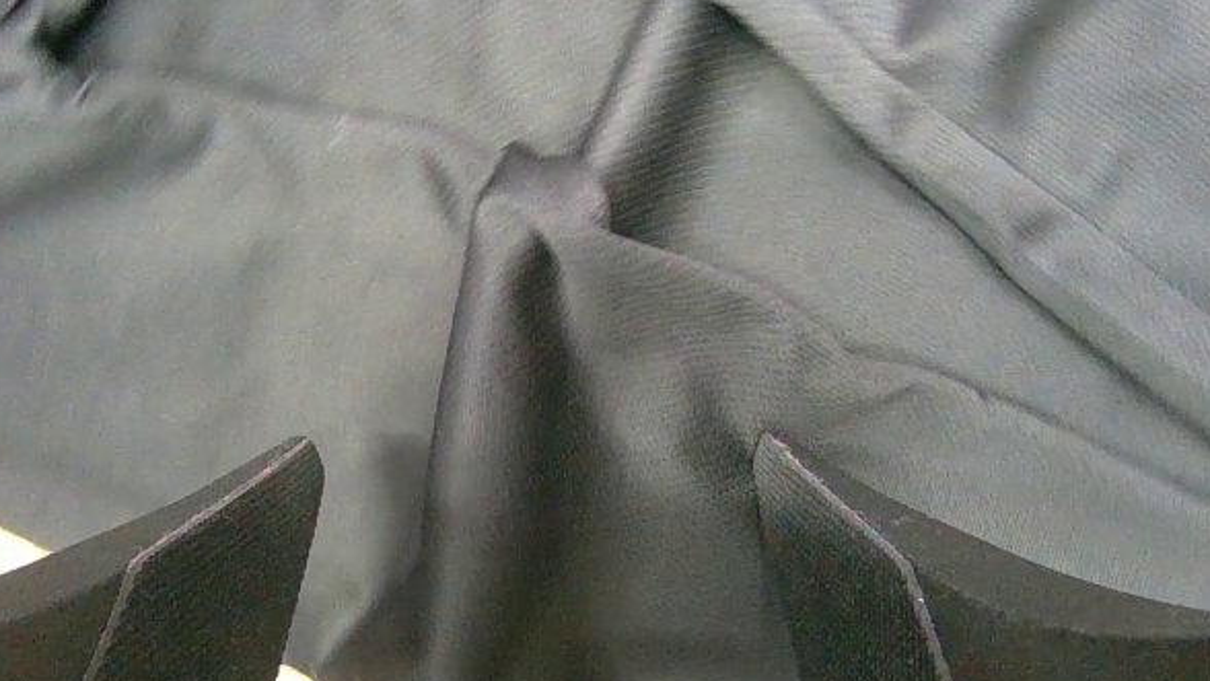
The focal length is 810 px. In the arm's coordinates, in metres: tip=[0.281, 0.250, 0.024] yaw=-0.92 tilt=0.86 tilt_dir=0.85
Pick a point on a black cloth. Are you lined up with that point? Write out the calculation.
Black cloth: at (540, 182)
Going straight down, the gripper lands at: (532, 456)
Gap right in the picture ≈ 0.002 m
Gap up in the picture ≈ 0.050 m
Picture right, in the arm's axes = (cos(yaw), sin(yaw)) = (cos(-0.92), sin(-0.92)) = (0.606, -0.796)
Picture up, in the arm's axes = (-sin(yaw), cos(yaw)) = (0.796, 0.606)
Move = gap right · picture right + gap up · picture up = 0.002 · (0.606, -0.796) + 0.050 · (0.796, 0.606) = (0.041, 0.029) m
Target = tip + move = (0.281, 0.250) + (0.041, 0.029) = (0.322, 0.279) m
Length of the move = √(0.041² + 0.029²) = 0.050 m
Lined up (within 0.02 m)? 0.050 ≥ 0.02, so no
